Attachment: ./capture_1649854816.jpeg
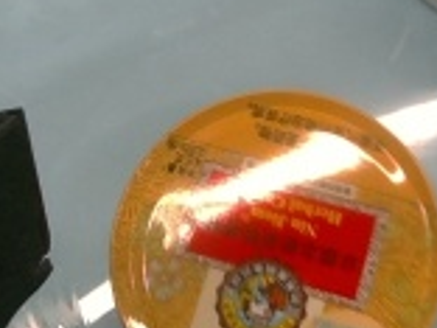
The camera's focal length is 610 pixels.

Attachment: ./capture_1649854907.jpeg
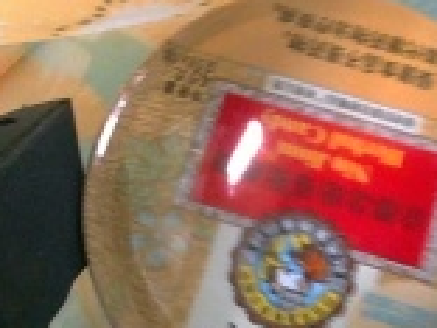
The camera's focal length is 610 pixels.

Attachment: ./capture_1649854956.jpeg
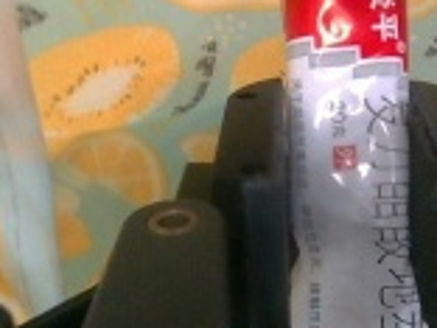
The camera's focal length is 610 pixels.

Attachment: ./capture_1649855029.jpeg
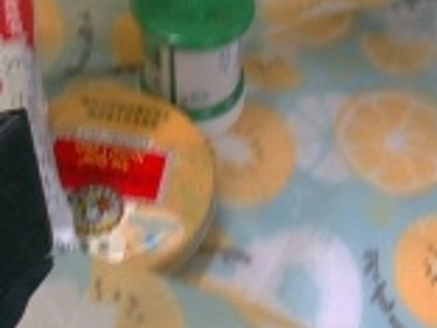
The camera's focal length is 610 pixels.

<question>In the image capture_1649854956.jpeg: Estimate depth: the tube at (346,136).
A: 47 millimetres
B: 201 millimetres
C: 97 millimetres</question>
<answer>C: 97 millimetres</answer>
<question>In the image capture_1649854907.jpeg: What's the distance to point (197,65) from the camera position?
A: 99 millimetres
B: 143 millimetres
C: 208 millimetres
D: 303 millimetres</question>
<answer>A: 99 millimetres</answer>
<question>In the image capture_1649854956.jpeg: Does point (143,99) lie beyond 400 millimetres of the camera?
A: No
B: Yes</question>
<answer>A: No</answer>
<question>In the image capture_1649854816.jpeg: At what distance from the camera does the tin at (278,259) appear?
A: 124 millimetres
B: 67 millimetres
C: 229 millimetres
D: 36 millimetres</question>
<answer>A: 124 millimetres</answer>
